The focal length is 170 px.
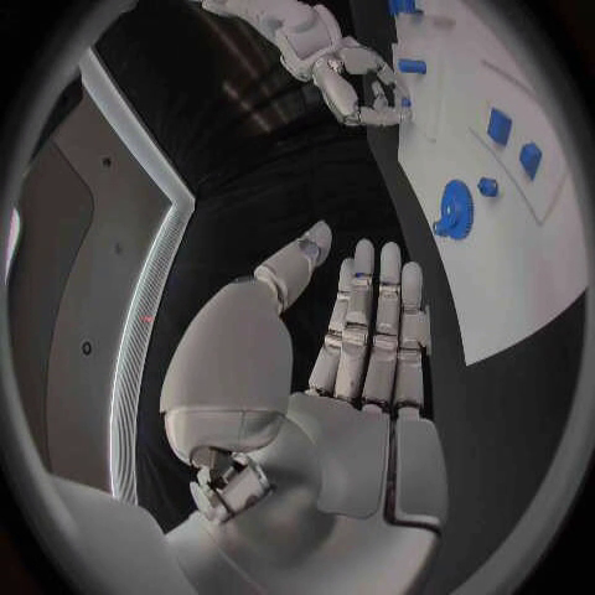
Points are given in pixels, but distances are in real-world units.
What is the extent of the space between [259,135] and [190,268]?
0.974 meters

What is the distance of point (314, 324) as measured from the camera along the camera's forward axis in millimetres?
708

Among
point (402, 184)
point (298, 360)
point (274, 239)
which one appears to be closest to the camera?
point (402, 184)

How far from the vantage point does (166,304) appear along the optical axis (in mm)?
1162

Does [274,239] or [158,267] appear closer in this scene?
[274,239]

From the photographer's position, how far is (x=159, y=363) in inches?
40.24

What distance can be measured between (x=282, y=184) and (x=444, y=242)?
1.062m

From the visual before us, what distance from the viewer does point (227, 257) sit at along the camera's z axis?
1.017m

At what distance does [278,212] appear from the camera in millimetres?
964

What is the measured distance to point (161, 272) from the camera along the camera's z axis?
120.6cm

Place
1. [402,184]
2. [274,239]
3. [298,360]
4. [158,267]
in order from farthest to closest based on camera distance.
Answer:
[158,267]
[274,239]
[298,360]
[402,184]

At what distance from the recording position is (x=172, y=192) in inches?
48.80

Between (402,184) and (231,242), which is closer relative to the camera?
(402,184)

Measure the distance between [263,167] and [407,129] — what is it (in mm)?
1224

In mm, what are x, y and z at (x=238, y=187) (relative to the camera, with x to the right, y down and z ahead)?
(-500, -730, 1218)

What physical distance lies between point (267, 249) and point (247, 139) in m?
0.800

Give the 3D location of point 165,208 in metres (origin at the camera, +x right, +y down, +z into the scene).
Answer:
(-1.270, -0.683, 1.208)

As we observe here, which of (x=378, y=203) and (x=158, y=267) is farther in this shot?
(x=158, y=267)

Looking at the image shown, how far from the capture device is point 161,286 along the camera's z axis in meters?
1.208

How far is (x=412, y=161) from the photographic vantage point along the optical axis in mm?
239

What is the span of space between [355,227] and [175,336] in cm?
130.0

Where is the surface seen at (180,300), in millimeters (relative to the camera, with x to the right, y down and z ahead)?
(-909, 11, 1097)

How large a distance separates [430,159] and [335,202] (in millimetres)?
707
